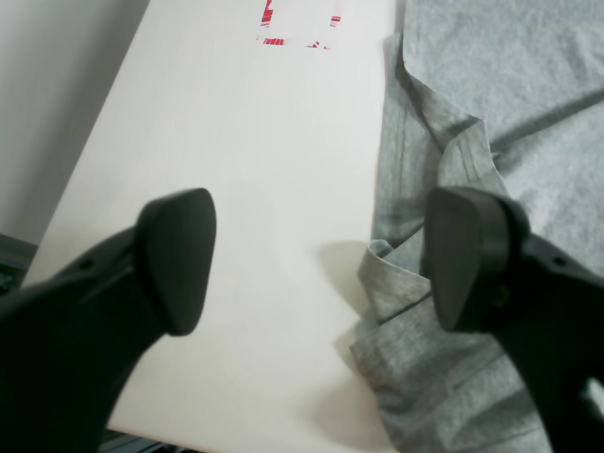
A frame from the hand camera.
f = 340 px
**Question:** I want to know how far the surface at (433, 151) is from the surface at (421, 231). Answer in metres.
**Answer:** Approx. 0.075 metres.

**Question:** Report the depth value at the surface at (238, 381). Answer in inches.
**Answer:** Approx. 10.0 inches.

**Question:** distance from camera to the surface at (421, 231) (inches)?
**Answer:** Approx. 10.0 inches.

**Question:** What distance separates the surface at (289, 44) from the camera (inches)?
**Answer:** Approx. 14.1 inches.

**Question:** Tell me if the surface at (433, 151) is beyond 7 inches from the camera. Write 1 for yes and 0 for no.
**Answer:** 1

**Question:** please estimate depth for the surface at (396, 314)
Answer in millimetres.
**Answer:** Approx. 239 millimetres.

